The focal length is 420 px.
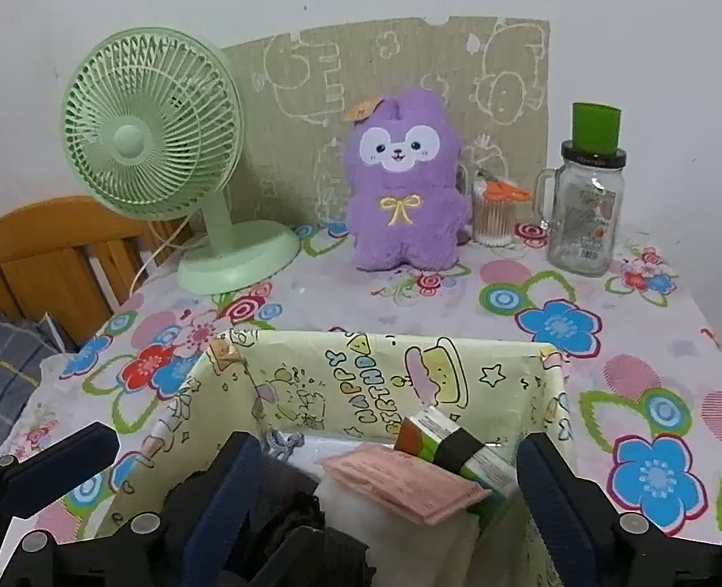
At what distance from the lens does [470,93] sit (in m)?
0.469

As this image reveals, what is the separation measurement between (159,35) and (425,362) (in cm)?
36.4

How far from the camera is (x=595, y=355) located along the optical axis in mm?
312

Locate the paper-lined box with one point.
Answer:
(392, 371)

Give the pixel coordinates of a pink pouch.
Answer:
(416, 486)

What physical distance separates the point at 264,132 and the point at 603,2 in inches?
19.22

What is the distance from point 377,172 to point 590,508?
41.5 cm

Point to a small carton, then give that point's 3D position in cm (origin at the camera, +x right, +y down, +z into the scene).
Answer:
(453, 449), at (4.5, 7.7, 19.2)

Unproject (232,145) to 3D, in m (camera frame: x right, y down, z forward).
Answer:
(-0.126, -0.147, 0.379)

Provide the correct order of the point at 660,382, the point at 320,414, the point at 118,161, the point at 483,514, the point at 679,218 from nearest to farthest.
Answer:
the point at 483,514 < the point at 320,414 < the point at 660,382 < the point at 118,161 < the point at 679,218

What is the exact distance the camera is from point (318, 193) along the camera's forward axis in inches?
23.23

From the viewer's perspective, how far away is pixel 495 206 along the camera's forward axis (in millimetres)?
461

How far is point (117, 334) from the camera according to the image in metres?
0.441

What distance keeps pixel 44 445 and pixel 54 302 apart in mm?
684

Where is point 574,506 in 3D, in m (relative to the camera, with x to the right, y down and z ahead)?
(0.046, 0.045, 0.072)

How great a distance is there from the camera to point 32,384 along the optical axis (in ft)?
2.194

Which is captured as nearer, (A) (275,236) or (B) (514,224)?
(B) (514,224)

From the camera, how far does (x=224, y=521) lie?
81 mm

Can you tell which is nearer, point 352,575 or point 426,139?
point 352,575

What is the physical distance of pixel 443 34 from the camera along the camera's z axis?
17.06 inches
